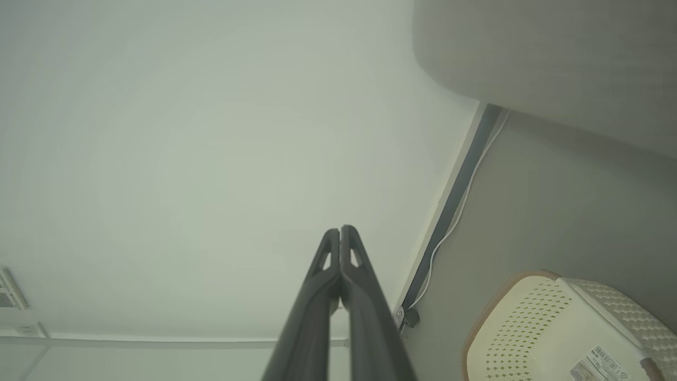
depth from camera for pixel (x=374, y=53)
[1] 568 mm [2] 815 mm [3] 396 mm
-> 1
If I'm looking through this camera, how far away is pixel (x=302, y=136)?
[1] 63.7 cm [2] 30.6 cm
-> 1
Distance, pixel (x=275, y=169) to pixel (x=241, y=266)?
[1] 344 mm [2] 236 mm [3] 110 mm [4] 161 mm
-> 1
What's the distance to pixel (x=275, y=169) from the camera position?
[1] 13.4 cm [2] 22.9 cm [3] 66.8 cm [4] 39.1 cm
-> 3
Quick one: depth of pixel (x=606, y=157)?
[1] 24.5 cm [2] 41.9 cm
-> 2
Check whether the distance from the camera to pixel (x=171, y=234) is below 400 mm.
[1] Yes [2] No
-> 2
